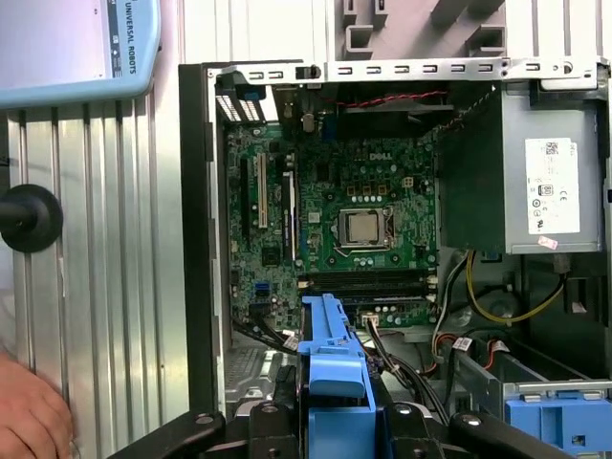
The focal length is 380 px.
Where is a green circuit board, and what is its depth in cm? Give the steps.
Location: (364, 195)
Edge pixels: (230, 227), (435, 221)
Size in pixels = √((435 - 230)² + (227 - 221)²) = 205 px
True size ≈ 24.2 cm
Depth = focal length × true size / size in pixels = 380 × 24.2 / 205 = 44.9 cm
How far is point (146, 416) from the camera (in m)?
0.464
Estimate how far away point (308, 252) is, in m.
0.444
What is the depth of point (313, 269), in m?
0.444
